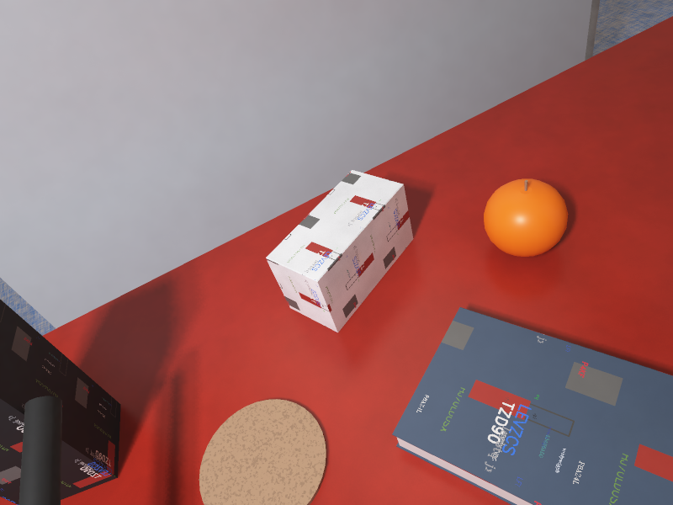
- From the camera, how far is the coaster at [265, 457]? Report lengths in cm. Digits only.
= 39
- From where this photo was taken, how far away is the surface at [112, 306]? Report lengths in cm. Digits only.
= 56
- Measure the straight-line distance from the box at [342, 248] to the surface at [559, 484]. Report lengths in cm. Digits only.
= 23
